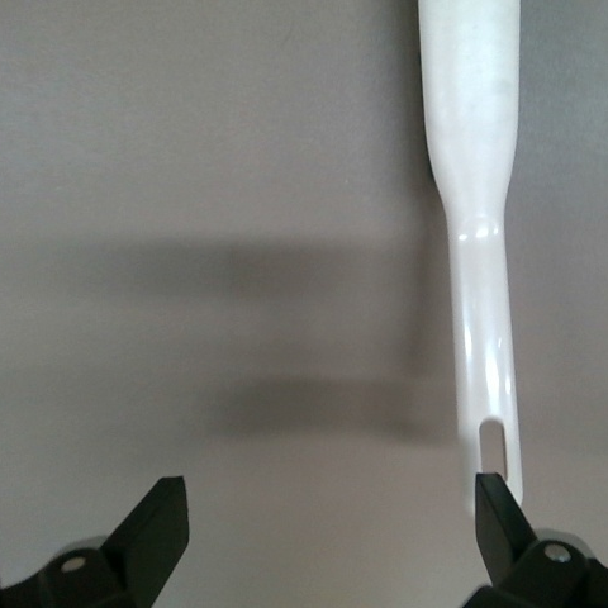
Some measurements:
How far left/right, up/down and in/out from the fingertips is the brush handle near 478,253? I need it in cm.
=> right by 5.8 cm; up by 7.6 cm; forward by 4.5 cm
